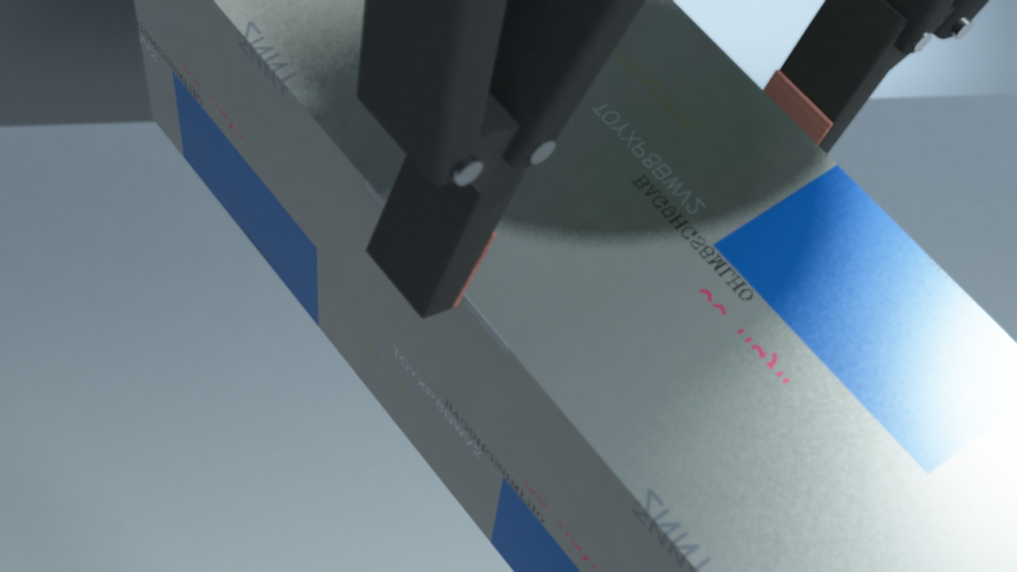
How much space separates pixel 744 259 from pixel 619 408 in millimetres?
36

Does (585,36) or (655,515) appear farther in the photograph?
(655,515)

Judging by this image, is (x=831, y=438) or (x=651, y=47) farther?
(x=651, y=47)

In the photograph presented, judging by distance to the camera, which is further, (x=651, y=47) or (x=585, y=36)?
(x=651, y=47)

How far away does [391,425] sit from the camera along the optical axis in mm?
1119

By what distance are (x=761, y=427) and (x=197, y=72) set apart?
0.14 metres

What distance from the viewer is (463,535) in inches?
34.78

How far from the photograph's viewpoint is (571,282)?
282mm

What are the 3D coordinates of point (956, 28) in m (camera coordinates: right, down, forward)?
(0.086, -0.049, 0.329)

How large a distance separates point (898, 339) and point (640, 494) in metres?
0.05

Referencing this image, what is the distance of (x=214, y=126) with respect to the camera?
1.131 ft

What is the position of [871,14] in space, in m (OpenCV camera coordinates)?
(0.068, -0.051, 0.320)

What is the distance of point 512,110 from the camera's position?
24.7 centimetres

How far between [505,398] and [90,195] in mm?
2358

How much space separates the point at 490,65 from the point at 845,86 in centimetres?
12.4

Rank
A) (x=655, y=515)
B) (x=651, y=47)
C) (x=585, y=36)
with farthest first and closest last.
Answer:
(x=651, y=47), (x=655, y=515), (x=585, y=36)

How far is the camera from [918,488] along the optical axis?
0.27 m

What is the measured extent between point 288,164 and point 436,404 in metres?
0.05

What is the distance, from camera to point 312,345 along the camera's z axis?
1.39 metres

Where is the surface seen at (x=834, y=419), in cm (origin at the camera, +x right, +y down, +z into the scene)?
(5.2, 2.1, 27.3)

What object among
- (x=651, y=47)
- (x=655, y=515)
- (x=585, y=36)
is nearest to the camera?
(x=585, y=36)

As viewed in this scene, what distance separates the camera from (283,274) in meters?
0.36

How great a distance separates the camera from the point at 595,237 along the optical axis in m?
0.29
